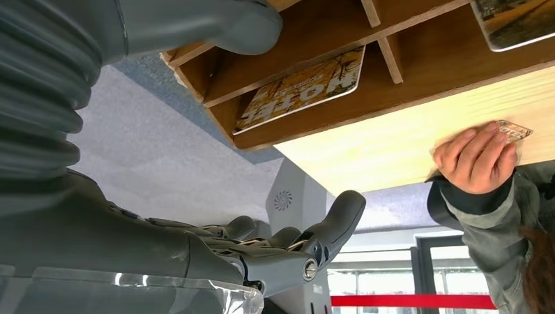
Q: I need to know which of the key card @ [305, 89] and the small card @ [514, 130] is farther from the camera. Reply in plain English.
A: The small card is deeper.
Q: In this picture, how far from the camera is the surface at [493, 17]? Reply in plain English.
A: It's roughly 9.9cm from the lens.
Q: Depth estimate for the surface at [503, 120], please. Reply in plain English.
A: The surface at [503, 120] sits about 40.0cm away.
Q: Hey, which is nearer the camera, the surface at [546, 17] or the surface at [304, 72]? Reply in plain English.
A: It's the surface at [546, 17].
